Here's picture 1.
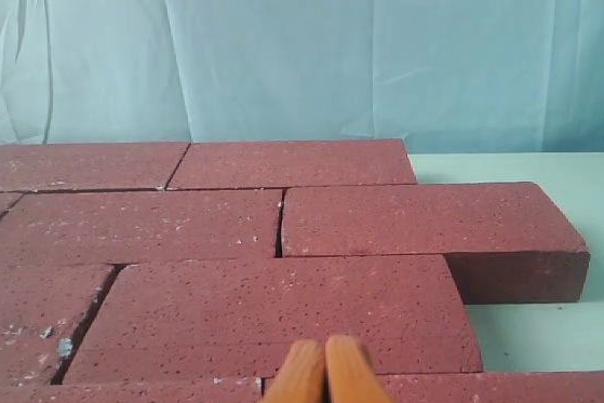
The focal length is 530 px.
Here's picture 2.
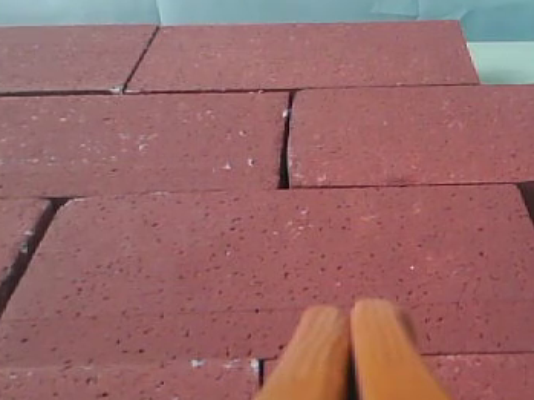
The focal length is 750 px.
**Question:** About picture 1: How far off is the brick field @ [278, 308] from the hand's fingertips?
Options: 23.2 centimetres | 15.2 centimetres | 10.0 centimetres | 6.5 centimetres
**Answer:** 23.2 centimetres

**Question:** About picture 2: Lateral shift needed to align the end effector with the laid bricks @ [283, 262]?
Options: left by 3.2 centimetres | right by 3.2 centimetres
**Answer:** left by 3.2 centimetres

